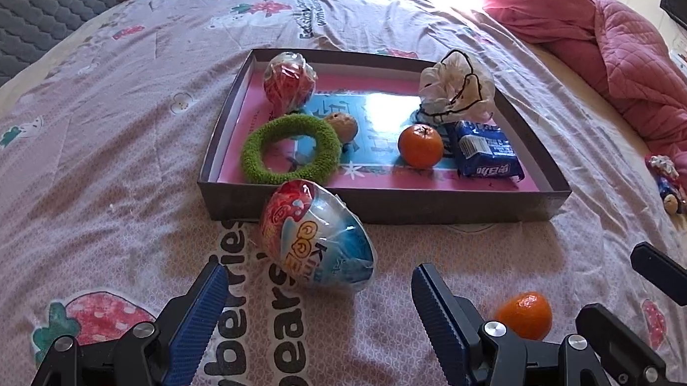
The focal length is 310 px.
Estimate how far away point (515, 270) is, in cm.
18.6
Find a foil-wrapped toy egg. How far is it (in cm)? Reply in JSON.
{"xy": [318, 239], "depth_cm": 14.4}
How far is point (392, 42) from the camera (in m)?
0.459
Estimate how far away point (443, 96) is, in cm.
29.3
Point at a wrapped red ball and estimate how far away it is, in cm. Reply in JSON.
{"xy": [289, 86], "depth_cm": 26.3}
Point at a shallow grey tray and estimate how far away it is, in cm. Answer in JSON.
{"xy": [377, 205], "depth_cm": 19.9}
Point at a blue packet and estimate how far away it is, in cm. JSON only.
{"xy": [484, 149], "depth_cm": 23.8}
